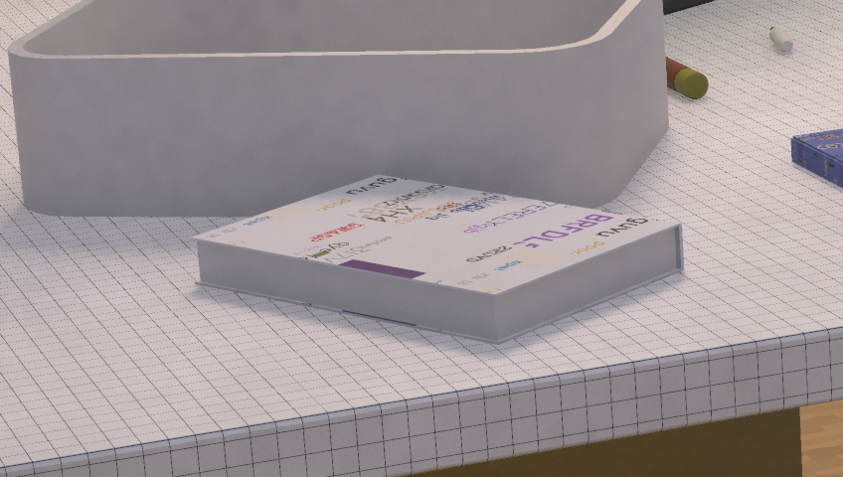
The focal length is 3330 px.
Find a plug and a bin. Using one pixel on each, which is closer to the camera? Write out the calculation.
Plug: at (780, 39), depth ≈ 176.1 cm
Bin: at (332, 101), depth ≈ 148.7 cm
Compare the depths: 148.7 < 176.1
Answer: bin
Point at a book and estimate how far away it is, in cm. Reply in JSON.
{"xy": [439, 256], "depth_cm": 135.0}
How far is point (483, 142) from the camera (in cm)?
147.5
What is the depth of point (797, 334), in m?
1.286
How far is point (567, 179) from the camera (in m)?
1.476
